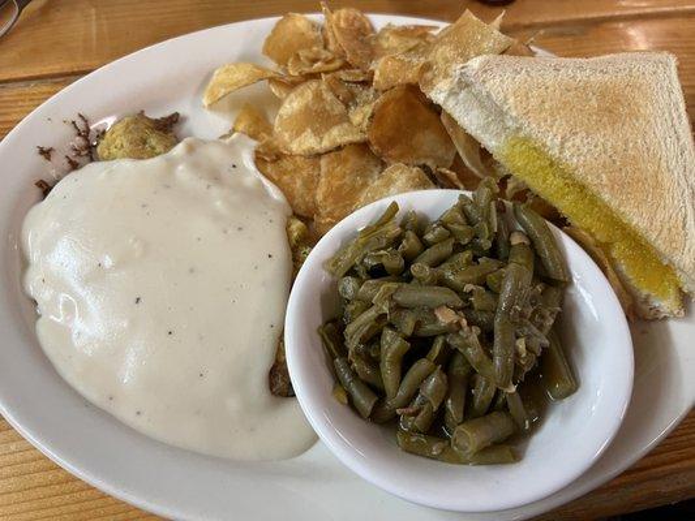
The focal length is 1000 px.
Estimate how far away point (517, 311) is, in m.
0.307
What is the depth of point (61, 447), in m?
0.328
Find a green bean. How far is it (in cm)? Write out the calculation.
Pixel: (449, 453)
Endpoints: (397, 440), (518, 460)
Size in the image = √((518 - 397)² + (460 - 440)²) = 123 px
Real size ≈ 3.7 cm
Distance = focal length · real size / size in the image = 1000 · 3.7 / 123 = 30.1 cm
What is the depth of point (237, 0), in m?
0.517
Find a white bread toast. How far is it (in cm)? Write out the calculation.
Pixel: (597, 143)
Endpoints: (490, 55), (694, 224)
Size in the image = √((694 - 490)² + (224 - 55)²) = 265 px
Real size ≈ 9.7 cm
Distance = focal length · real size / size in the image = 1000 · 9.7 / 265 = 36.6 cm
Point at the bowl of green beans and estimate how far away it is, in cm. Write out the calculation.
Pixel: (459, 351)
Endpoints: (297, 275), (618, 426)
Size in the image = √((618 - 297)² + (426 - 275)²) = 355 px
Real size ≈ 11.1 cm
Distance = focal length · real size / size in the image = 1000 · 11.1 / 355 = 31.3 cm
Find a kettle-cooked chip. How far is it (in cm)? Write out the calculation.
Pixel: (460, 48)
Endpoints: (420, 80), (490, 26)
Size in the image = √((490 - 420)² + (80 - 26)²) = 88 px
Real size ≈ 3.4 cm
Distance = focal length · real size / size in the image = 1000 · 3.4 / 88 = 38.6 cm
